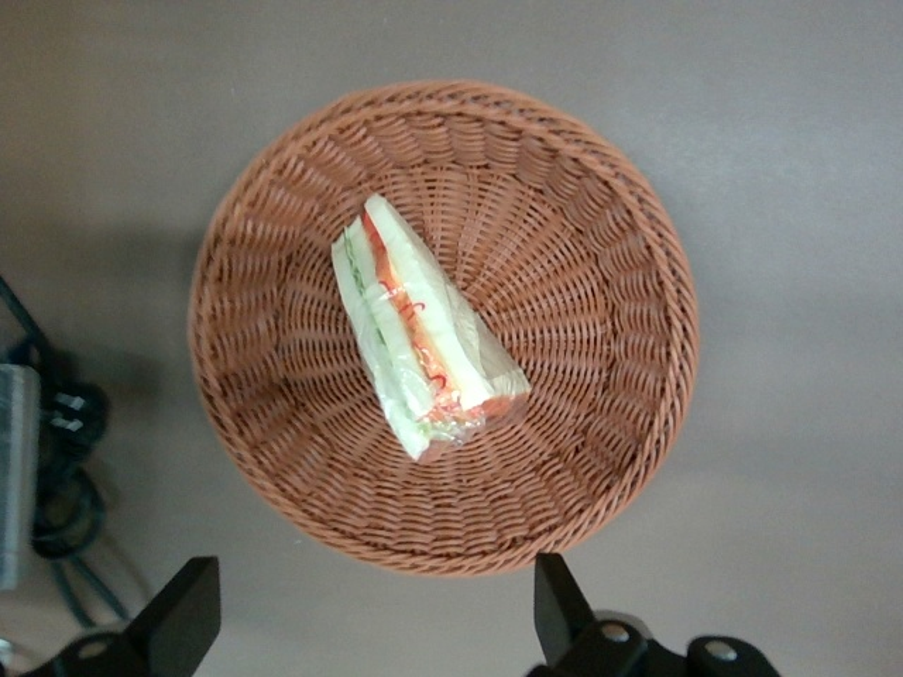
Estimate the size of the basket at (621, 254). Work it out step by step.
True size: about 29.1 cm
Edges: (191, 328), (697, 328)
Size in pixels = 697 - 191 = 506 px
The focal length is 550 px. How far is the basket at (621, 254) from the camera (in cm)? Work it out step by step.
Distance = focal length * true size / size in pixels = 550 * 29.1 / 506 = 31.6 cm
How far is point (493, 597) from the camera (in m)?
0.419
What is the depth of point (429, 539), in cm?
36.3
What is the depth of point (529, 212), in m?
0.332
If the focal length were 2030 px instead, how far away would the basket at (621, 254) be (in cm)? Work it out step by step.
Distance = focal length * true size / size in pixels = 2030 * 29.1 / 506 = 116.7 cm
